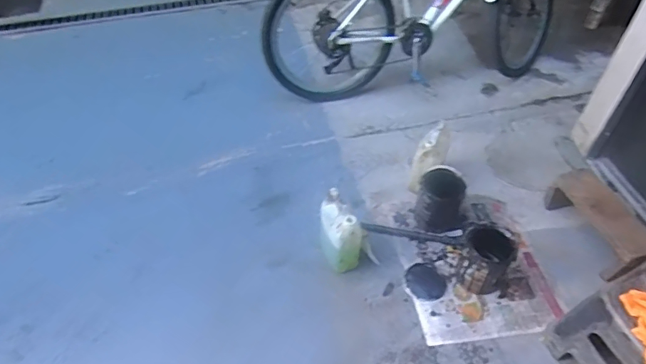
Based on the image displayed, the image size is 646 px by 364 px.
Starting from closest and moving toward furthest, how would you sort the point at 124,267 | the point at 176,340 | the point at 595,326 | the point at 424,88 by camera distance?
the point at 595,326
the point at 176,340
the point at 124,267
the point at 424,88

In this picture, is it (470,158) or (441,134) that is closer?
(441,134)

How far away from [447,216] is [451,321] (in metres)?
0.411

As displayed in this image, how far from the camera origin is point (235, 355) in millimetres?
1596

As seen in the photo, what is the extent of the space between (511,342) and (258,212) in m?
1.072

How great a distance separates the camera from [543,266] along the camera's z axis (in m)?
1.917

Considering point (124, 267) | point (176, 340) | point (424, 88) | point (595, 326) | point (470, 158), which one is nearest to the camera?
point (595, 326)

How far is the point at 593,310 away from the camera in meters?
1.477

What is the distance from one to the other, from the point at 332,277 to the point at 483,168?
961mm

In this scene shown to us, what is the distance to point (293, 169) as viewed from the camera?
219.8 centimetres

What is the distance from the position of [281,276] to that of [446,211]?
27.55 inches

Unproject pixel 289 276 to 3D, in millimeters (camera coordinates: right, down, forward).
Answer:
(-127, 357, 1801)

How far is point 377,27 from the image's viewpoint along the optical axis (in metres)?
2.415

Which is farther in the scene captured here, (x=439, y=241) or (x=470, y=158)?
(x=470, y=158)

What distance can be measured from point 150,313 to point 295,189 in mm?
783

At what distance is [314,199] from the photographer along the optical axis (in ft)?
6.797

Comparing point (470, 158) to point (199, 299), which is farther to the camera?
point (470, 158)

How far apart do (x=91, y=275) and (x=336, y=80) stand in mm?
1570

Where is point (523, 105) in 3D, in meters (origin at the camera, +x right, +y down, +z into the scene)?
(1.075, -0.414, 2.599)

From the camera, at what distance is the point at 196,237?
192.0cm

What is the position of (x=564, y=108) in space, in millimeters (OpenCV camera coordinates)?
(1298, -395, 2607)

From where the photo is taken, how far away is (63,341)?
1.611 meters

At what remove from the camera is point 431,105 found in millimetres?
2538
